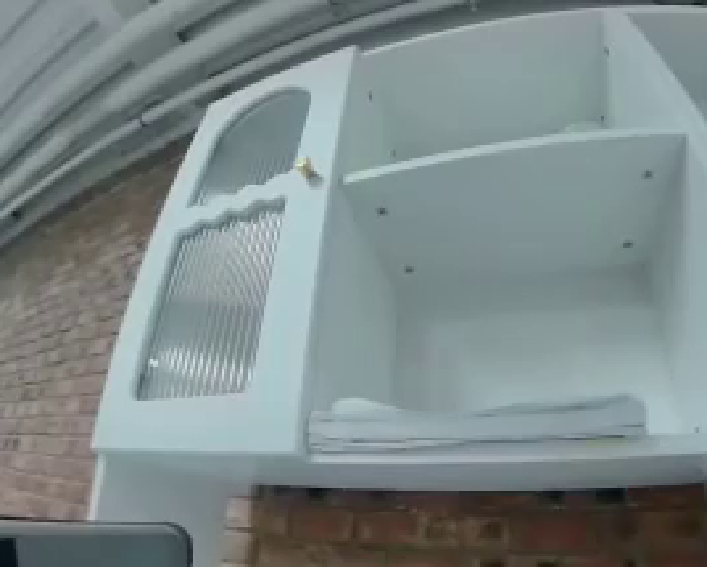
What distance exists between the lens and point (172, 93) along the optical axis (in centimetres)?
141.5

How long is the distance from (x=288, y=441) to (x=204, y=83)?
1431mm

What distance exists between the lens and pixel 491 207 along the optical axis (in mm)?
486

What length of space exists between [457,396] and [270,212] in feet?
1.146

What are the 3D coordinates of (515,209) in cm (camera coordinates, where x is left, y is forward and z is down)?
(-19.9, 48.2, -9.7)

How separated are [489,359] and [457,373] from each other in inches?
1.95

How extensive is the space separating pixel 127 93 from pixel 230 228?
50.17 inches

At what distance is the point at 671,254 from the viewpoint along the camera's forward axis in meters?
0.422

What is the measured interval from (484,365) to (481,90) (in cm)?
47.1

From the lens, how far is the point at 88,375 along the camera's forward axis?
3.318ft

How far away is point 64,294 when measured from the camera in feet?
4.365

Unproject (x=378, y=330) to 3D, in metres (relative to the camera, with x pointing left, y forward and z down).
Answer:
(-0.033, 0.534, 0.063)

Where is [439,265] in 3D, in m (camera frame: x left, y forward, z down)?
(-0.126, 0.590, -0.029)

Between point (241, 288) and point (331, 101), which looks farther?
point (331, 101)

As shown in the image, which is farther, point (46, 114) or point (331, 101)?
point (46, 114)

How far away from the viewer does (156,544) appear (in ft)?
0.329

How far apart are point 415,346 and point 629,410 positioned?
0.384 m

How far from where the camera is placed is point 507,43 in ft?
1.966

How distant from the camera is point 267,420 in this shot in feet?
1.054

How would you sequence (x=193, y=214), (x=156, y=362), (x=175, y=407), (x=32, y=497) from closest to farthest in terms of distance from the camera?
(x=175, y=407) → (x=156, y=362) → (x=193, y=214) → (x=32, y=497)

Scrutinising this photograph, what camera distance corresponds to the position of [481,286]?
61.2cm

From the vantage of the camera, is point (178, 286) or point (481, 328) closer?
point (178, 286)

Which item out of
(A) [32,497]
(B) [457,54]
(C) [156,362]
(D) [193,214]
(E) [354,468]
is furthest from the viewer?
(A) [32,497]
